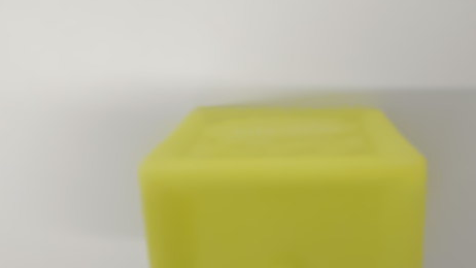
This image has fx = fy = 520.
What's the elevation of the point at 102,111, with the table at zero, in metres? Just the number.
0.00

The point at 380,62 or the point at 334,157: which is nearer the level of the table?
point at 380,62

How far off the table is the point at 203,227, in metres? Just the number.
0.05

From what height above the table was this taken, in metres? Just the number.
0.15

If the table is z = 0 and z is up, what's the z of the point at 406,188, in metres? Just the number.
0.05

